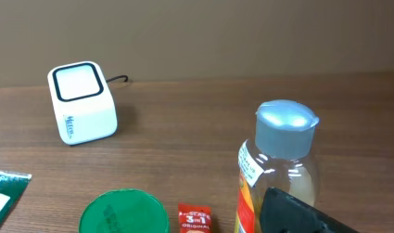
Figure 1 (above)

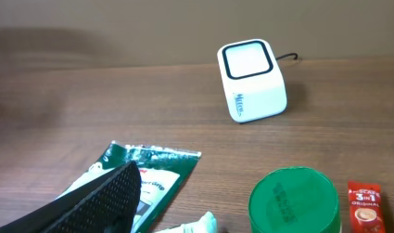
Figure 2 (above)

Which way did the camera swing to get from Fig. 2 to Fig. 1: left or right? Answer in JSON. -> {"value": "right"}
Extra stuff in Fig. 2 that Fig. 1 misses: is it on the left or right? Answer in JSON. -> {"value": "left"}
